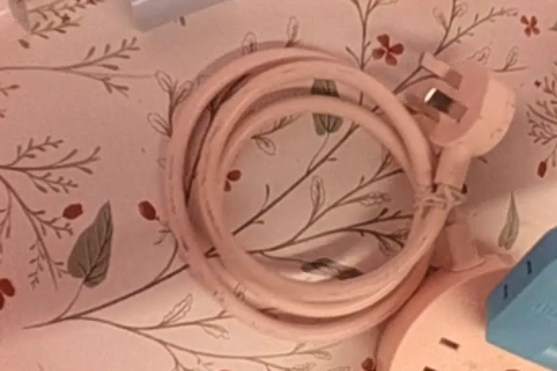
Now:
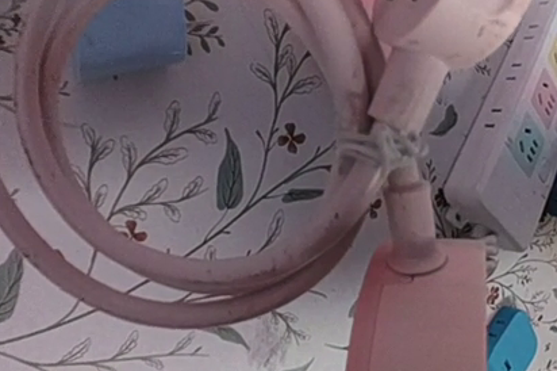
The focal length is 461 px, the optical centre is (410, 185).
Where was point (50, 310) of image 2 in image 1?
[145, 267]
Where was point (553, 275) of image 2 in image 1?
out of view
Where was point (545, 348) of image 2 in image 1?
out of view
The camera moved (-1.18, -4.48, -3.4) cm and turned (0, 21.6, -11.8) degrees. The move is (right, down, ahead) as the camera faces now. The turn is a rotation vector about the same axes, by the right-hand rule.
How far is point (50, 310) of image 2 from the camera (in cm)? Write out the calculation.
Same point in image 1: (145, 267)
Lens distortion: too large to triangulate
Estimated depth ≈ 13.9 cm
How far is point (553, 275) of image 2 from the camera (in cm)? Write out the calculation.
Same point in image 1: out of view, so can't triangulate
Estimated depth ≈ 41.7 cm
